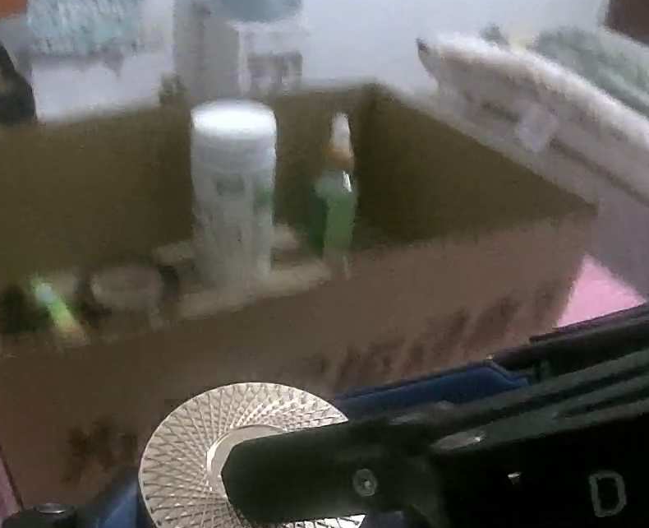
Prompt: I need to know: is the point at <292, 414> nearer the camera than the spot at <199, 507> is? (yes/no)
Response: No

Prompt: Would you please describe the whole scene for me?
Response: An open cardboard box holds a white lidded container, a slim green bottle with a pale tip and some blurry smaller items. In front of it, at the bottom of the view, are a dark gripper part and a round, clear-looking disc with a criss-cross pattern. The background is blurry, with pale walls and what looks like folded fabric on the right.

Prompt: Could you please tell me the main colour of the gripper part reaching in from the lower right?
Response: Black

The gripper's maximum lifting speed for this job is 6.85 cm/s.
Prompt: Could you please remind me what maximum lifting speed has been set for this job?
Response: 6.85 cm/s

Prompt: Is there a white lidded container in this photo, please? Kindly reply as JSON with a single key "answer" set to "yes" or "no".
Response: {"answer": "yes"}

